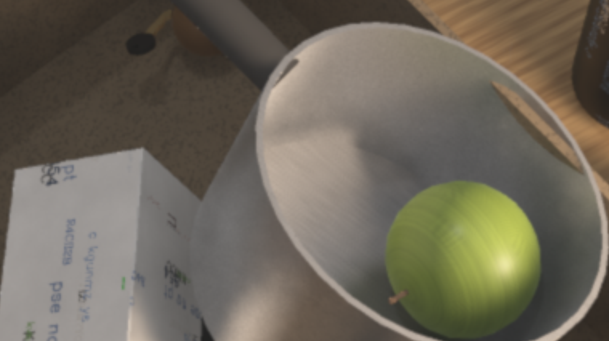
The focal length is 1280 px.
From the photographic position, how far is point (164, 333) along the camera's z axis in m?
0.61

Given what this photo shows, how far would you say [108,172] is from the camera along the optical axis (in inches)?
24.18

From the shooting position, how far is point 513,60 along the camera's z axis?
0.81 m

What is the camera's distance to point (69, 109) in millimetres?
811

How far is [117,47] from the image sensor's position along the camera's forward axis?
0.83 m

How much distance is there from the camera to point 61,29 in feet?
2.64
